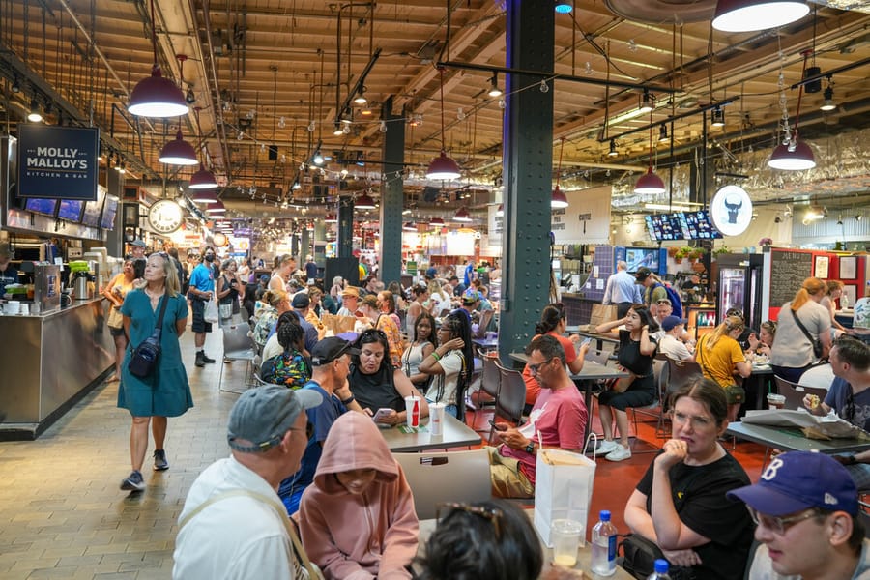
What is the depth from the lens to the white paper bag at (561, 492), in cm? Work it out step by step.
Opposite edges: (565, 450), (551, 548)
True span across the view: about 37.4 cm
Span in the image = sqrt((565 - 551)^2 + (548 - 450)^2) = 99 px
Focal length: about 660 px
Depth = focal length * true span / span in the image = 660 * 37.4 / 99 = 249.3 cm
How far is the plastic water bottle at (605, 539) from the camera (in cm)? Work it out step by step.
Opposite edges: (604, 510), (603, 577)
True span across the view: about 23.4 cm
Span in the image = sqrt((604 - 603)^2 + (577 - 510)^2) = 67 px
Depth = focal length * true span / span in the image = 660 * 23.4 / 67 = 230.5 cm
